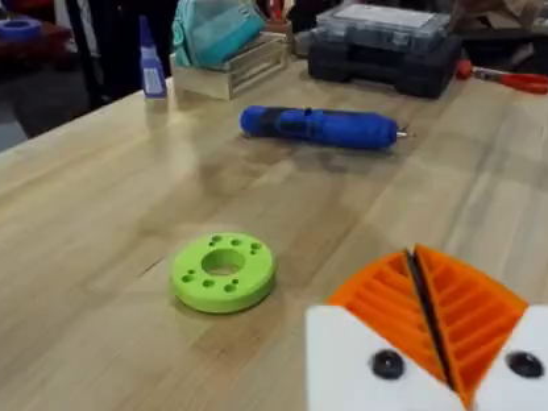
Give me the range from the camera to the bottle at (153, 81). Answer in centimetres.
74.3 cm.
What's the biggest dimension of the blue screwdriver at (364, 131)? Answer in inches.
8.4 in.
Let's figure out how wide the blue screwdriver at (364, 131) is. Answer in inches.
1.6 in.
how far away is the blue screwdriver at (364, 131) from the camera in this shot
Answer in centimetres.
59.9 cm.
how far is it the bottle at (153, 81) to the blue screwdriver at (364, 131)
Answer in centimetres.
35.7 cm.
